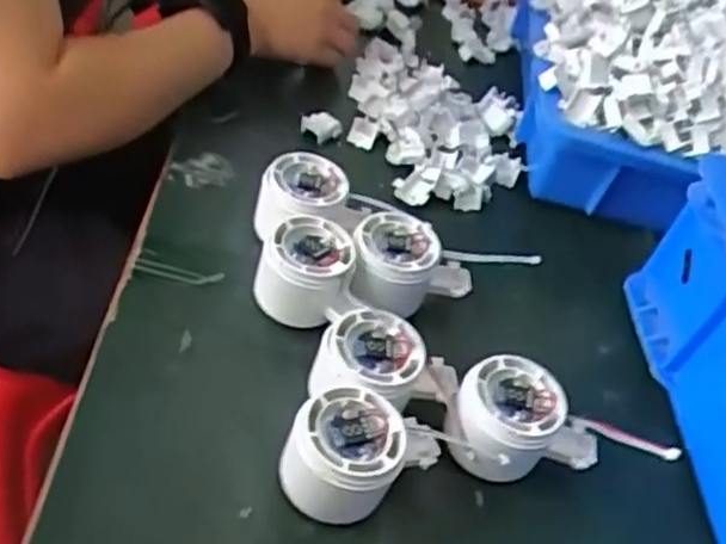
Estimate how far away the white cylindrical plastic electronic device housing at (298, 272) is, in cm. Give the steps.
Edges: (304, 214), (304, 329)
Actual size ~ 7.3 cm
Size in the image = 329 - 214 = 115 px
Focal length ~ 790 px
Depth = focal length * actual size / size in the image = 790 * 7.3 / 115 = 50.1 cm
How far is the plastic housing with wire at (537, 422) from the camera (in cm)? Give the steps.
Edges: (453, 459), (679, 448)
Actual size ~ 13.0 cm
Size in the image = sqrt((679 - 453)**2 + (459 - 448)**2) = 226 px
Depth = focal length * actual size / size in the image = 790 * 13.0 / 226 = 45.4 cm
